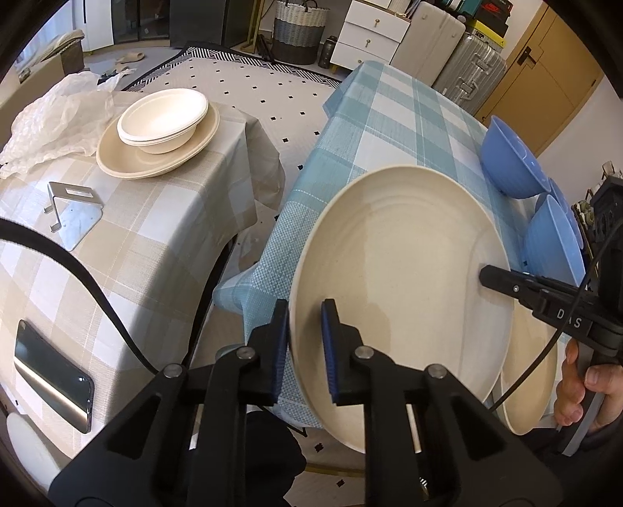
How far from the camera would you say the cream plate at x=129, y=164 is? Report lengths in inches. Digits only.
11.5
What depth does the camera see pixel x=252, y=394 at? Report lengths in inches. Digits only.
2.5
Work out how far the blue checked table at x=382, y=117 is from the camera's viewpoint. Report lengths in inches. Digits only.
13.5
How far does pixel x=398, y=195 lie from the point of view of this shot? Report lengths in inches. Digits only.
6.9
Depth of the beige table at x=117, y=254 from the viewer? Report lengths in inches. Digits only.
9.7
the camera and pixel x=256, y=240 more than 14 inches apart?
yep
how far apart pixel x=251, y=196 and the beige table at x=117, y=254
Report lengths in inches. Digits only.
14.0
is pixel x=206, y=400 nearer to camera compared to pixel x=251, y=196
yep
